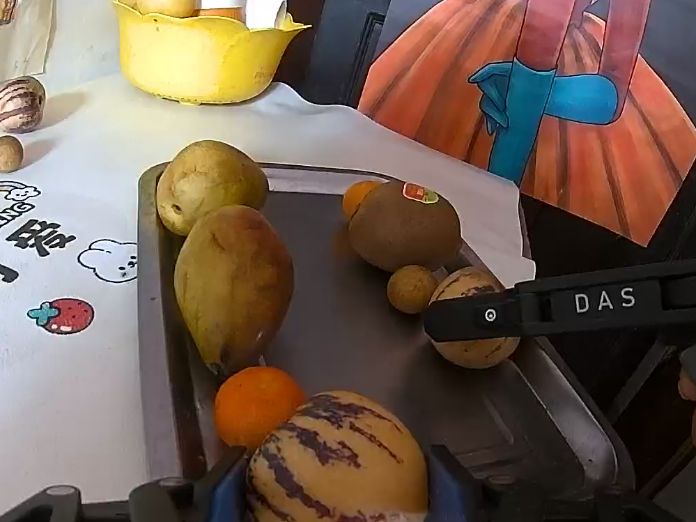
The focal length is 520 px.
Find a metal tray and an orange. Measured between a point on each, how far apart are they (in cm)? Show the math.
Metal tray: pixel (555, 410), depth ≈ 23.8 cm
Orange: pixel (257, 415), depth ≈ 16.9 cm
Gap across the image ≈ 13.5 cm
Depth gap = 23.8 - 16.9 = 6.9 cm
Straight-line distance = sqrt(gap across the image^2 + depth gap^2) = sqrt(13.5^2 + 6.9^2) = 15.2 cm
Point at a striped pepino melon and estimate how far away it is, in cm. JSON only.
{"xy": [337, 476], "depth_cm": 11.8}
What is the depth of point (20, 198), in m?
0.271
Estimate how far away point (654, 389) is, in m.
0.905
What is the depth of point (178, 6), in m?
0.375
